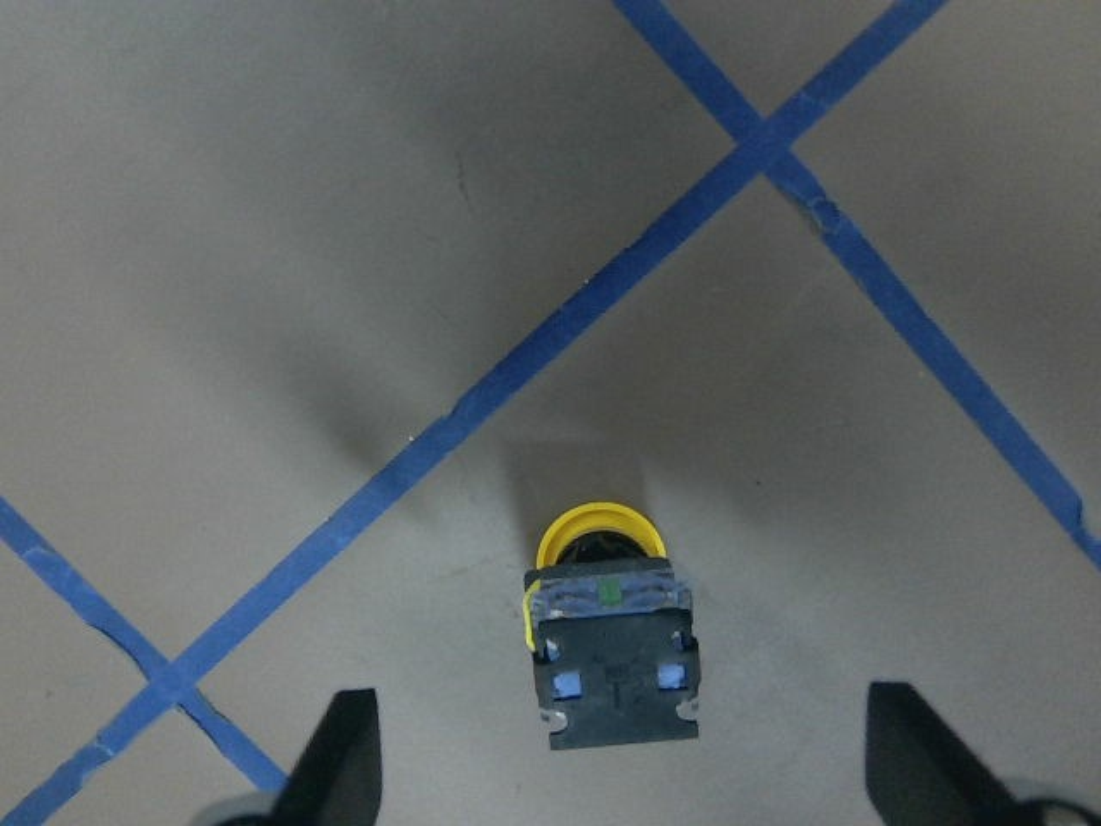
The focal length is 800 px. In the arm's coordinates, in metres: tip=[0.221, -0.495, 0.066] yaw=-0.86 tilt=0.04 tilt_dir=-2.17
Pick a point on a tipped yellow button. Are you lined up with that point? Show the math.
Tipped yellow button: pixel (606, 628)
Spot straight below the gripper: (612, 675)
Error right in the image ≈ -0.001 m
Error up in the image ≈ 0.011 m
Image right, in the arm's axes = (cos(yaw), sin(yaw)) = (cos(-0.86), sin(-0.86)) = (0.652, -0.758)
Image up, in the arm's axes = (-sin(yaw), cos(yaw)) = (0.758, 0.652)
Move = error right * image right + error up * image up = -0.001 * (0.652, -0.758) + 0.011 * (0.758, 0.652) = (0.008, 0.008) m
Target = tip + move = (0.221, -0.495) + (0.008, 0.008) = (0.229, -0.487) m
Distance to move = sqrt(0.008^2 + 0.008^2) = 0.011 m
Lined up (within 0.02 m)? 0.011 < 0.02, so yes
